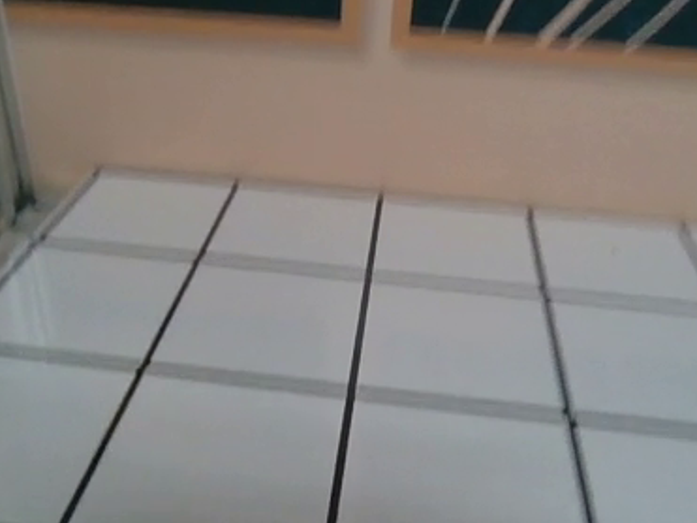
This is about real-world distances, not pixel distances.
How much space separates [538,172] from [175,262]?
0.241 metres

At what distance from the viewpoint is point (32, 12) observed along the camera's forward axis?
47.4 cm

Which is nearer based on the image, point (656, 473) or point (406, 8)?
point (656, 473)

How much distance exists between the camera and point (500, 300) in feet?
1.364

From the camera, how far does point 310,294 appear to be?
41.1 centimetres

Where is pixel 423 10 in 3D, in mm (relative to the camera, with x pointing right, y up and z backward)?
(45, 149, -450)

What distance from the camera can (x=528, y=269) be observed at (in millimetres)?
444

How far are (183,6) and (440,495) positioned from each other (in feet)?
1.093

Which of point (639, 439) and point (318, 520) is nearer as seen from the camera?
point (318, 520)

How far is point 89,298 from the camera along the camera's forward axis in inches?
15.58

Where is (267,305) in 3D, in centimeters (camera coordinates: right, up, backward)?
(-4.3, -2.4, -39.8)

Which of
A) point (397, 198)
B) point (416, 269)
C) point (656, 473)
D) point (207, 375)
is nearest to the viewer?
point (656, 473)

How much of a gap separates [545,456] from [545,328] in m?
0.094

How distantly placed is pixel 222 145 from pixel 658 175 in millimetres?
288

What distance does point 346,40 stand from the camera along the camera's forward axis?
18.26 inches

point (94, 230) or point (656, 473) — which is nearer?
point (656, 473)

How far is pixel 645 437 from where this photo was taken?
33.0 centimetres

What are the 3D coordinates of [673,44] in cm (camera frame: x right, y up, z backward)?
(19.1, 12.7, -44.4)

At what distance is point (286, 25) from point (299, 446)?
270mm

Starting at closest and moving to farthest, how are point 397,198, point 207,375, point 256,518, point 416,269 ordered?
1. point 256,518
2. point 207,375
3. point 416,269
4. point 397,198

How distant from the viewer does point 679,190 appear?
490mm

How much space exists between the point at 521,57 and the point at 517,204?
9.9 cm

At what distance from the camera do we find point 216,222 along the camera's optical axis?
0.473 metres
